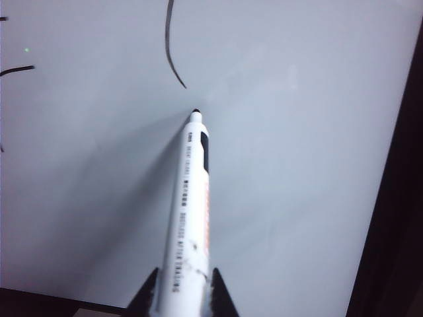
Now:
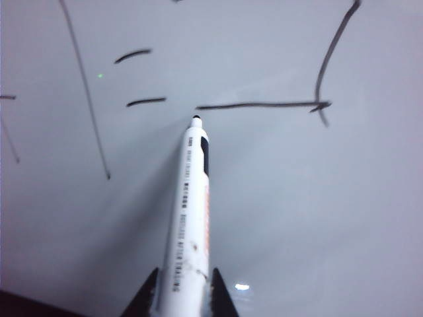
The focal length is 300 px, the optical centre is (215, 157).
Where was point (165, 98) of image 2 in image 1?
[35, 64]
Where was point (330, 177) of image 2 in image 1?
hidden
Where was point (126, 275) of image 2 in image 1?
[44, 248]
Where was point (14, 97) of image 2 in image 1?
out of view
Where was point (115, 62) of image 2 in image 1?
out of view
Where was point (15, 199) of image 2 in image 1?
out of view
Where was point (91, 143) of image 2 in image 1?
out of view
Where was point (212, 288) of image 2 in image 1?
on the gripper
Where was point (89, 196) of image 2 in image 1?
out of view
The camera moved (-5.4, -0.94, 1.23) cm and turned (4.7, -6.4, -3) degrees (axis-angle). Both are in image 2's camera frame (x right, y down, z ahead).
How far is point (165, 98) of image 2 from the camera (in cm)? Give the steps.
Same point in image 1: (35, 64)
Lens distortion: small
Corrected for the turn = (35, 64) rotated by (-4.7, 6.4, 3) degrees = (85, 87)
Parallax in x = 85 - 165 = -80 px
Pixels from centre = 85 - 215 = -130 px
Depth = (focal length * move right - pixels from centre * move ahead) / parallax = (300 * (-5.4) - (-130) * 1.23) / (-80) = (-1620 - (-159.9)) / (-80) = -1460.1 / (-80) = 18.3 cm
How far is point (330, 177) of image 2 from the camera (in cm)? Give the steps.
Same point in image 1: hidden, so can't triangulate
Depth ~ 17.7 cm
